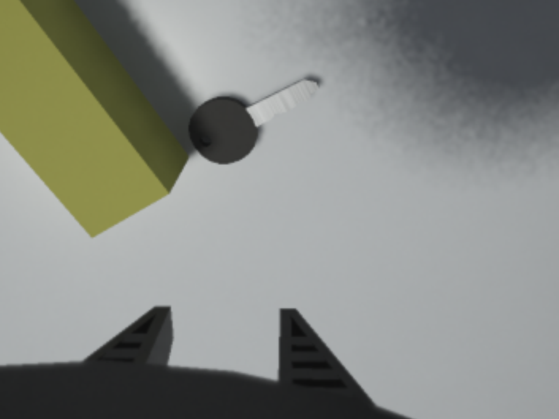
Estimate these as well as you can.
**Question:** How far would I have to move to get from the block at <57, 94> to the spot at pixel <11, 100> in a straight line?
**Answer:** About 14 millimeters apart.

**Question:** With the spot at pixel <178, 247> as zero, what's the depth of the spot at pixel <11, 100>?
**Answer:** That's about -54 millimeters.

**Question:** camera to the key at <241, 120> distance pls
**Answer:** Around 175 millimeters.

